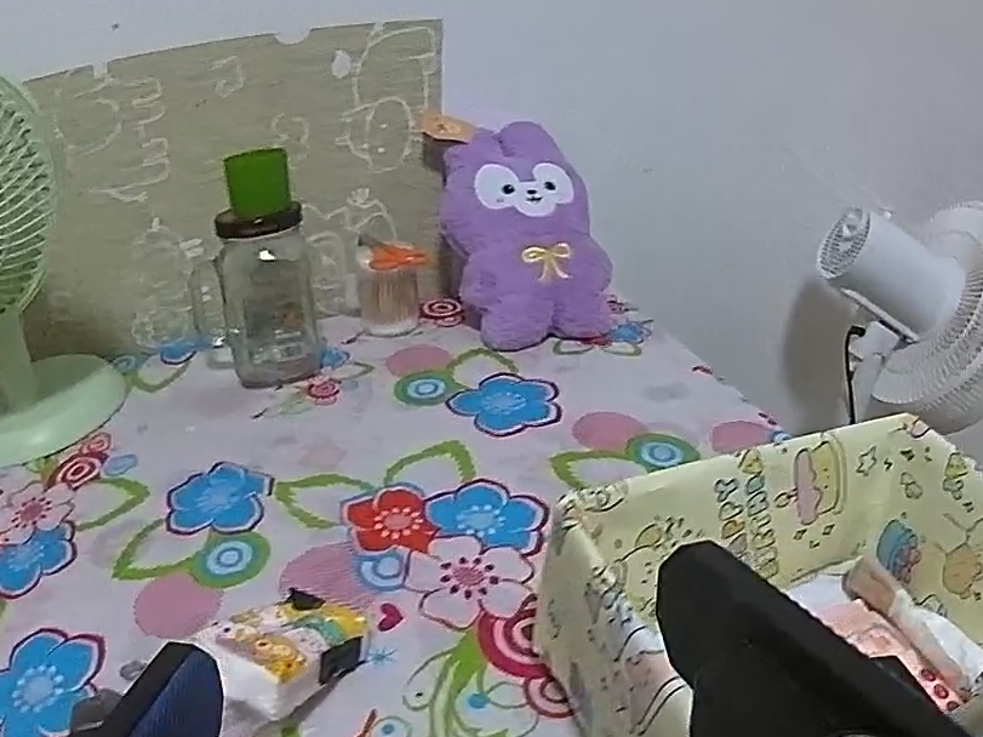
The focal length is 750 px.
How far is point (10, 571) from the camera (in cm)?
38.0
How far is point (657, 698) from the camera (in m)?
0.205
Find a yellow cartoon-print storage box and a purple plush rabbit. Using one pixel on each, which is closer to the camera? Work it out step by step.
Yellow cartoon-print storage box: at (892, 490), depth: about 34.2 cm
Purple plush rabbit: at (515, 200), depth: about 62.0 cm
Depths: 34.2 < 62.0
Closer: yellow cartoon-print storage box
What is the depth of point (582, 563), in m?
0.253
